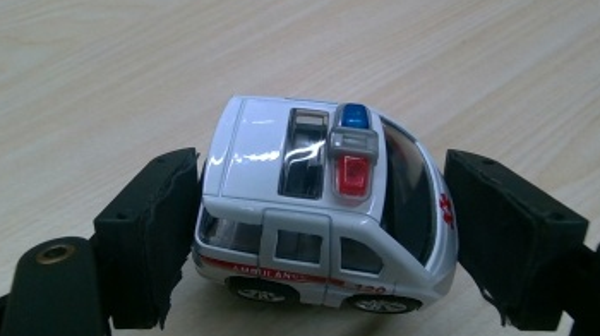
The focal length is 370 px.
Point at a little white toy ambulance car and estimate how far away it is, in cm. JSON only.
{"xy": [326, 228], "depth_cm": 7.2}
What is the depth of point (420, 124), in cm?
14.9
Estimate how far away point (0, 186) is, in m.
0.132
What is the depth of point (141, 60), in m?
0.164
